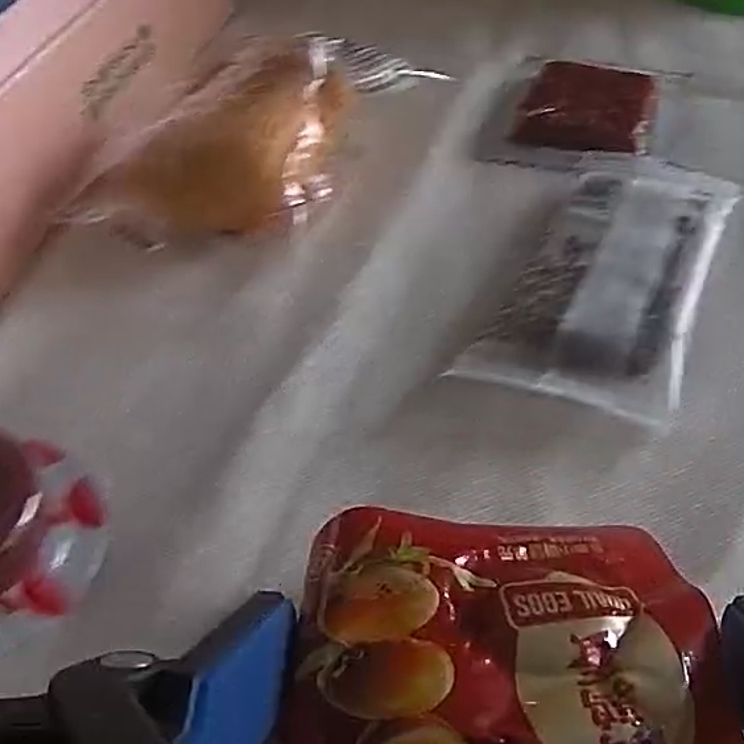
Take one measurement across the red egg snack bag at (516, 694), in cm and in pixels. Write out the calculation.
True size ≈ 5.9 cm
Edge pixels: (285, 707), (728, 684)
Size in pixels = √((728 − 285)² + (707 − 684)²) = 444 px
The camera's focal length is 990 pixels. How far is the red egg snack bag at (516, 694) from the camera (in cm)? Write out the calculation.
Distance from the camera = focal length × true size ÷ size in pixels = 990 × 5.9 ÷ 444 = 13.2 cm
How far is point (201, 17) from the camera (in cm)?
35.3
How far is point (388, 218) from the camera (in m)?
0.27
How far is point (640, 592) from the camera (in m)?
0.13
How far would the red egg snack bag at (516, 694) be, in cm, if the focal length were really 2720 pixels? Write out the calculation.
Distance from the camera = focal length × true size ÷ size in pixels = 2720 × 5.9 ÷ 444 = 36.1 cm
